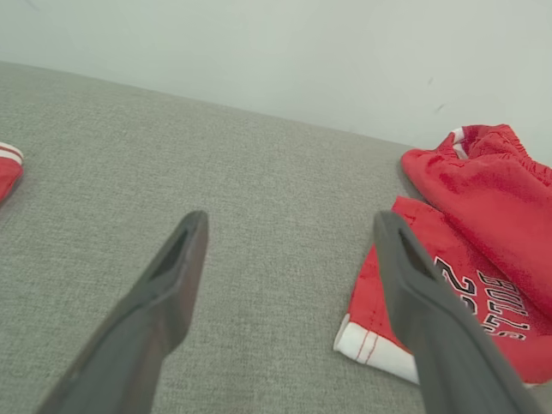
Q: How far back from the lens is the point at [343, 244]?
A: 10.5 inches
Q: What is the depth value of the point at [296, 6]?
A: 19.9 inches
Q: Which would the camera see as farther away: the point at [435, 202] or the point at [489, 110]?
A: The point at [489, 110]
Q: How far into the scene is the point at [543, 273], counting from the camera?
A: 9.7 inches
